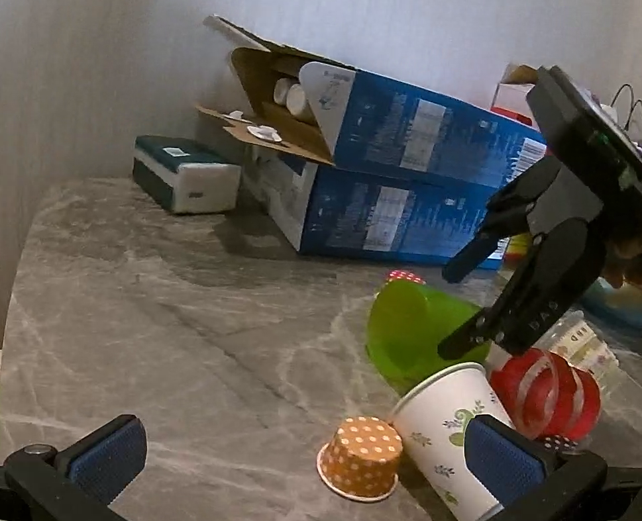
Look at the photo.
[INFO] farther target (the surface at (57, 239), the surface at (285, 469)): the surface at (57, 239)
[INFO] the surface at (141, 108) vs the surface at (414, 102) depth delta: 132 mm
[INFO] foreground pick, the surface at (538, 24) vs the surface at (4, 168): the surface at (4, 168)
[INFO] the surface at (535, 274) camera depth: 272 mm
